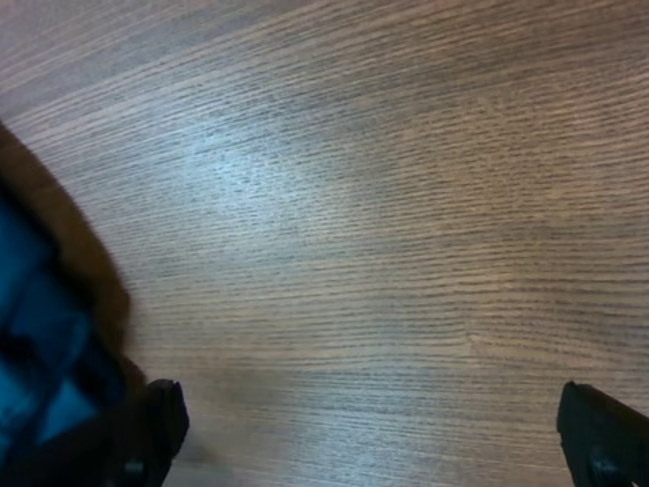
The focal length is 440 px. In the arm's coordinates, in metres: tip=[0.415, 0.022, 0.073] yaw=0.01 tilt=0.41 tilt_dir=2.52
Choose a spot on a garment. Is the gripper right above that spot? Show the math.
Garment: pixel (26, 356)
Where the gripper would land: (442, 292)
Gap right in the picture ≈ -0.211 m
Gap up in the picture ≈ -0.050 m
Picture right, in the arm's axes = (cos(yaw), sin(yaw)) = (cos(0.01), sin(0.01)) = (1.000, 0.010)
Picture up, in the arm's axes = (-sin(yaw), cos(yaw)) = (-0.010, 1.000)
Move = gap right × picture right + gap up × picture up = -0.211 × (1.000, 0.010) + (-0.050) × (-0.010, 1.000) = (-0.210, -0.052) m
Goal = tip + move = (0.415, 0.022) + (-0.210, -0.052) = (0.205, -0.030) m
Distance to move = √((-0.210)² + (-0.052)²) = 0.216 m
Lined up (within 0.02 m)? 0.216 ≥ 0.02, so no
